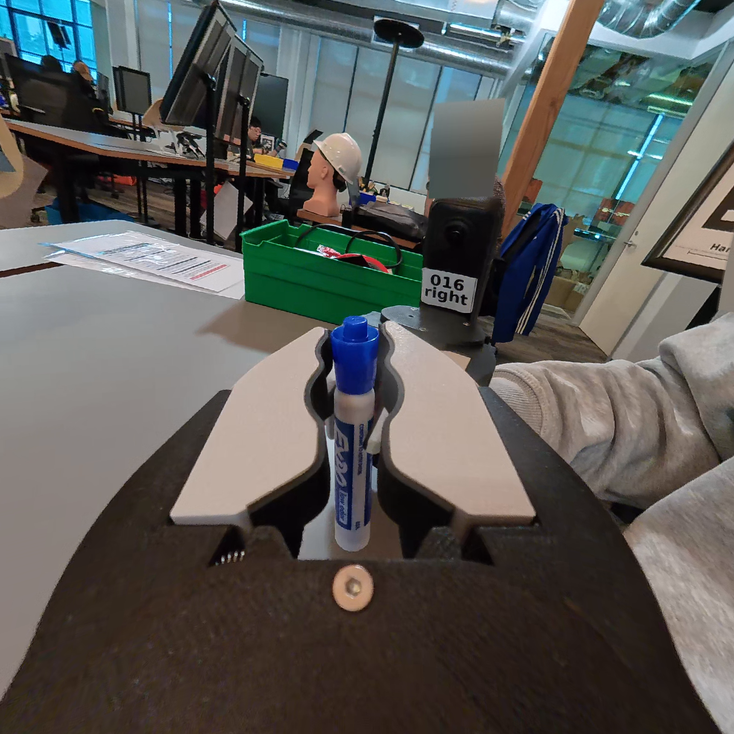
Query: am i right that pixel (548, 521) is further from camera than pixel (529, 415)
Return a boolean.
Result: False
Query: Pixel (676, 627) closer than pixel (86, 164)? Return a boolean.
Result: True
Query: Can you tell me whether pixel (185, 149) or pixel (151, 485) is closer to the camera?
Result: Pixel (151, 485)
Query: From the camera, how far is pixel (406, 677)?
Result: Approximately 4 centimetres
